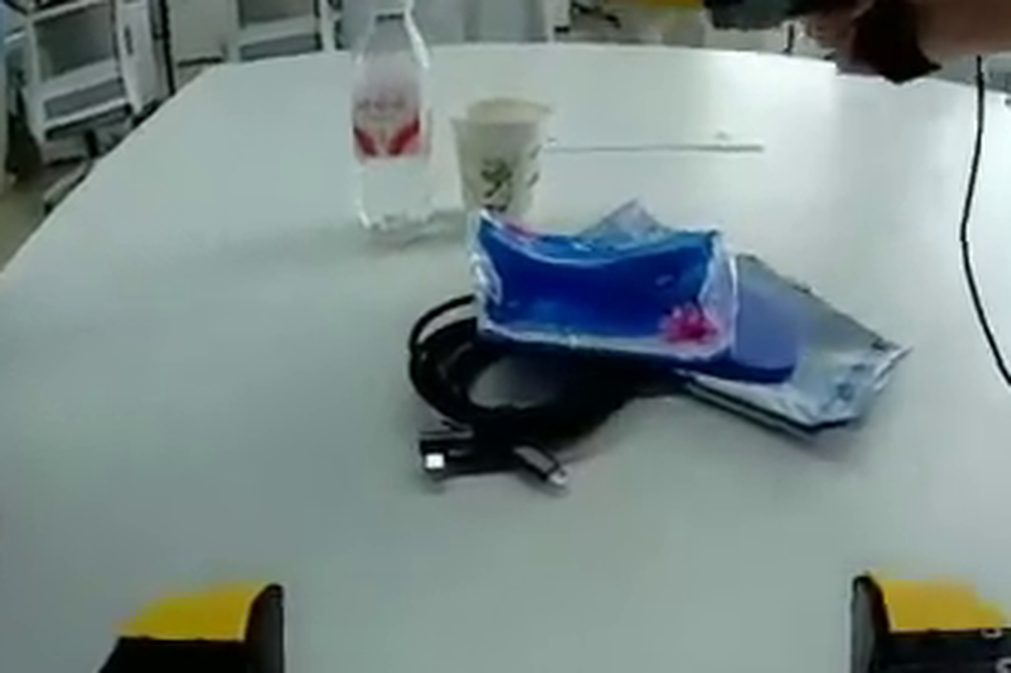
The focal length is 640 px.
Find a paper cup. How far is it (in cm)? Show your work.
Position in the image: (502, 131)
Endpoints: (456, 151), (540, 162)
Span in the image = √((540 - 456)² + (162 - 151)²) = 85 px
Actual span ≈ 5.8 cm
Depth = focal length × actual span / span in the image = 640 × 5.8 / 85 = 43.7 cm
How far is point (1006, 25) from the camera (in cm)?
26.0
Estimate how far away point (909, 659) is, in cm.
7.5
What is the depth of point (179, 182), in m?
0.52
